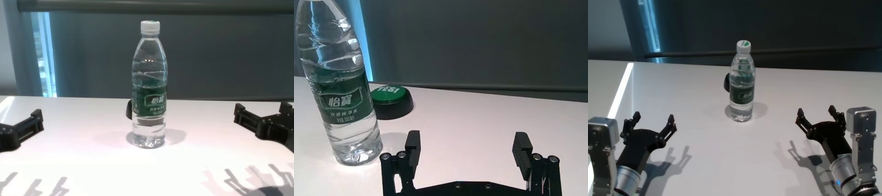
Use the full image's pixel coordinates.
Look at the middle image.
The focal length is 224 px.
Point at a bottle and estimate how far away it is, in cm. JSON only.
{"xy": [338, 84], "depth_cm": 24.0}
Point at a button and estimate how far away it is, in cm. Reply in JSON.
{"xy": [389, 99], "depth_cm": 38.9}
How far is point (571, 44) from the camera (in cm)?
87.6
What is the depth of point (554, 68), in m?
0.93
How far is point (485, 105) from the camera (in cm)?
44.2
